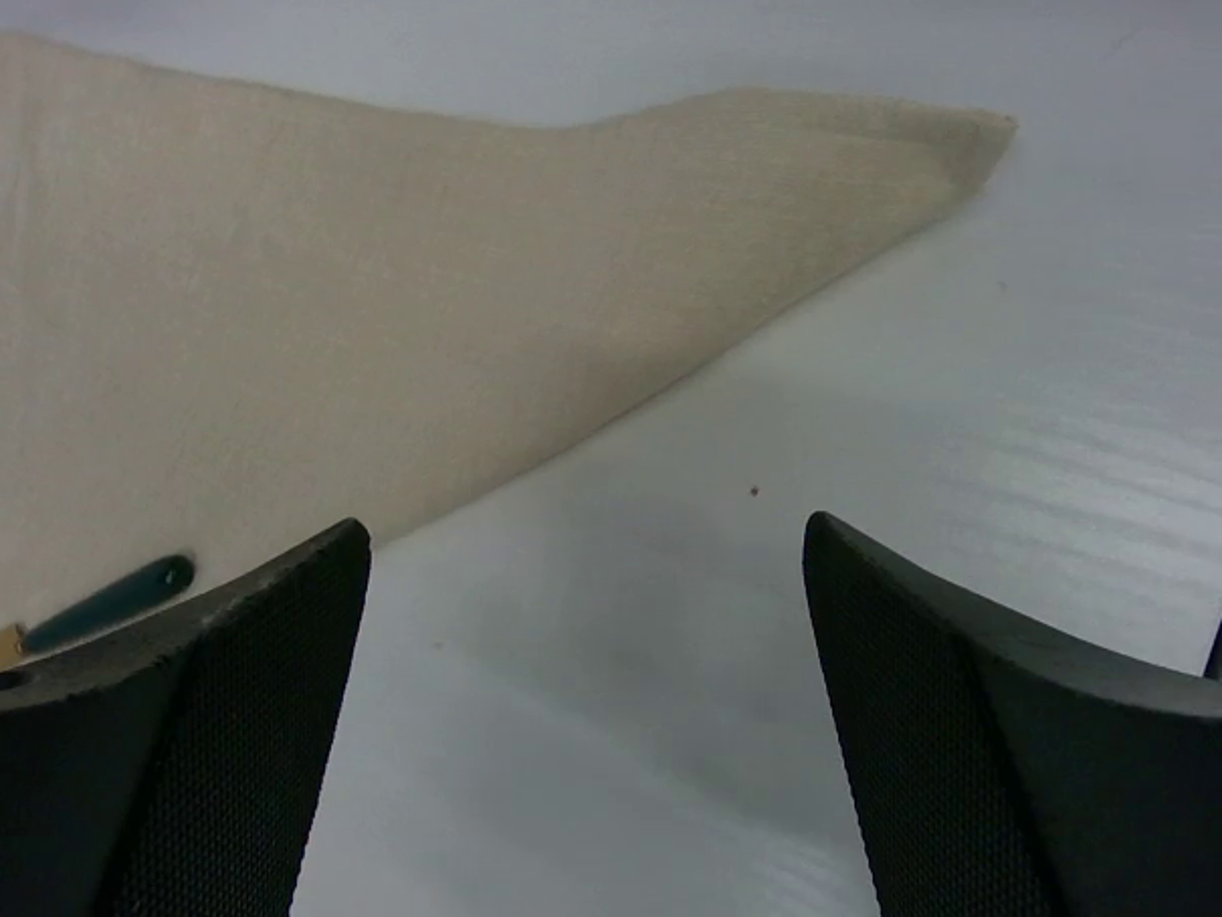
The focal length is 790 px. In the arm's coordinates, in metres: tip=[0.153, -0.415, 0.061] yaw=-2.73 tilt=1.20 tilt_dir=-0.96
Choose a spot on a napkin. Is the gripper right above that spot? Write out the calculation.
Napkin: at (336, 291)
Spot straight below the gripper: (675, 562)
Gap right in the picture ≈ -0.113 m
Gap up in the picture ≈ 0.094 m
Picture right, in the arm's axes = (cos(yaw), sin(yaw)) = (cos(-2.73), sin(-2.73)) = (-0.916, -0.400)
Picture up, in the arm's axes = (-sin(yaw), cos(yaw)) = (0.400, -0.916)
Move = gap right · picture right + gap up · picture up = -0.113 · (-0.916, -0.400) + 0.094 · (0.400, -0.916) = (0.141, -0.041) m
Target = tip + move = (0.153, -0.415) + (0.141, -0.041) = (0.294, -0.456) m
Distance to move = √(0.141² + (-0.041)²) = 0.147 m
Lined up (within 0.02 m)? 0.147 ≥ 0.02, so no
